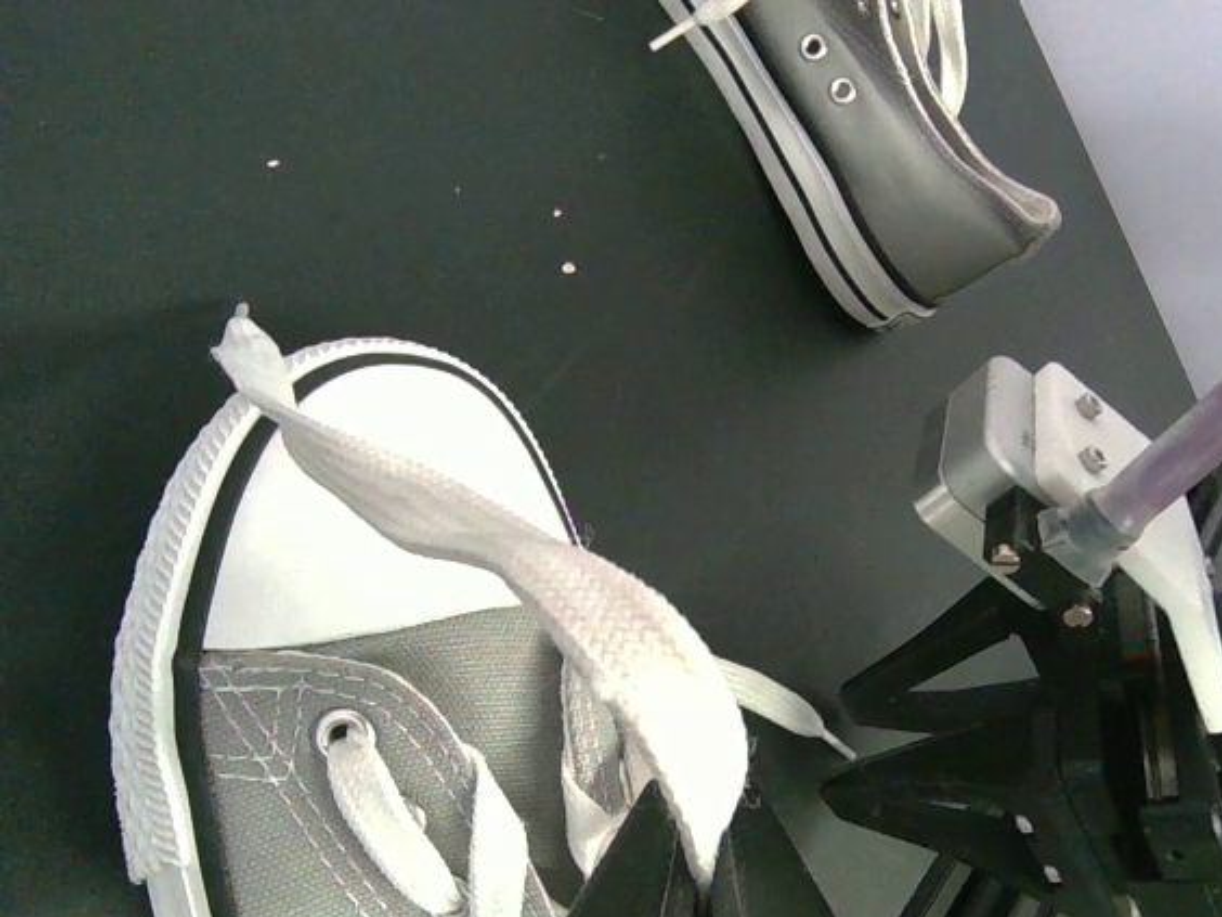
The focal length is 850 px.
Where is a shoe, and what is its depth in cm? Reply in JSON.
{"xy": [902, 215], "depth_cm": 29.8}
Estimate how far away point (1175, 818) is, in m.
0.165
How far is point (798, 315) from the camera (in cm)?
31.3
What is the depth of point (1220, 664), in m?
0.164
